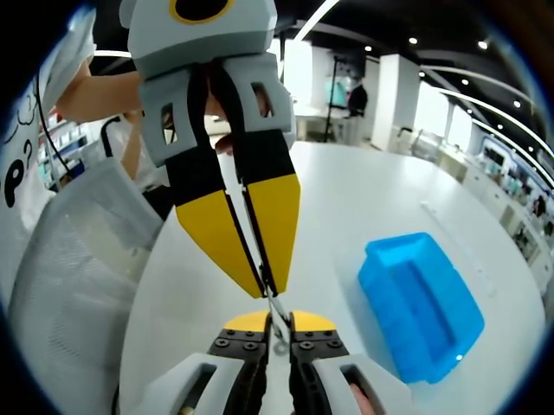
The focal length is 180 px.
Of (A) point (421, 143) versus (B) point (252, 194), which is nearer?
(B) point (252, 194)

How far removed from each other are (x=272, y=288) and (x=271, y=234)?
0.030 metres

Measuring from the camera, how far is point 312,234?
28.3cm

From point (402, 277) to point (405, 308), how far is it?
0.333ft

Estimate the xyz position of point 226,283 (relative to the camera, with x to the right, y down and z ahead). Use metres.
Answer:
(-0.067, 0.081, 0.209)

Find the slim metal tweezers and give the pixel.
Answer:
(277,312)

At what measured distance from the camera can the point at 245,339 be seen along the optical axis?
72mm

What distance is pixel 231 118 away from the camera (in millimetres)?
78

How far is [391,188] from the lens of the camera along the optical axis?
42.9 centimetres

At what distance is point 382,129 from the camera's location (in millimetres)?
2763

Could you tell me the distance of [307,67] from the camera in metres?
2.429

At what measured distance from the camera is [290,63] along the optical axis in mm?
2375

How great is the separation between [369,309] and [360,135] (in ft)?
7.396

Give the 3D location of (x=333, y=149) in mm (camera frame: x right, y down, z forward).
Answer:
(212, -276, 664)

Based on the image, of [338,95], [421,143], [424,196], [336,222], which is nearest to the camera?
[336,222]

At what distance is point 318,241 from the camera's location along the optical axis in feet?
0.893

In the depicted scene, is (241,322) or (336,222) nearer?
(241,322)

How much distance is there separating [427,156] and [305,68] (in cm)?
252.0
